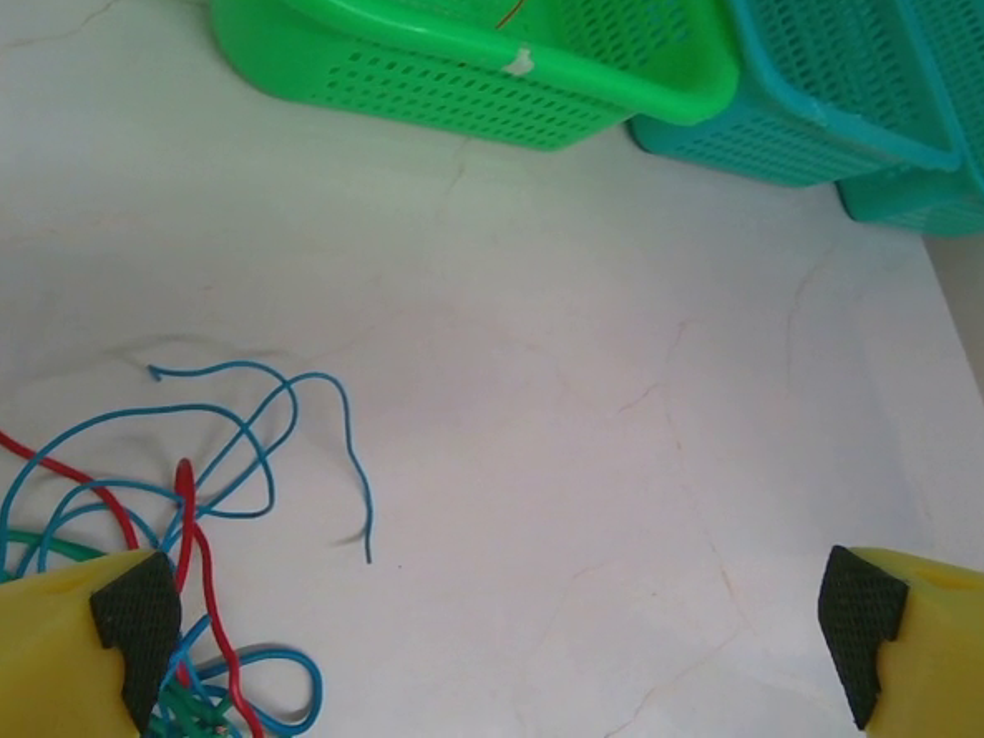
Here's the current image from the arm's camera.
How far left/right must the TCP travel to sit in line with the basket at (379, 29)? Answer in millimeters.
left: 37 mm
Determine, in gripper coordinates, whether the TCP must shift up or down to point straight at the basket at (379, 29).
up
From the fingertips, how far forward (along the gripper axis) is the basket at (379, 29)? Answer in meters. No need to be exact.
0.15 m
